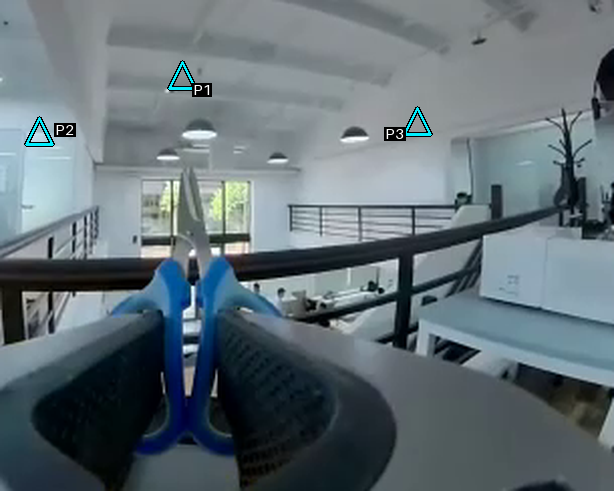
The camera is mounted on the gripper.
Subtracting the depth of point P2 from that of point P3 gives 6.7 ft.
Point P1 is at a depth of 14.3 ft.
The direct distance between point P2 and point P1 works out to 8.8 ft.
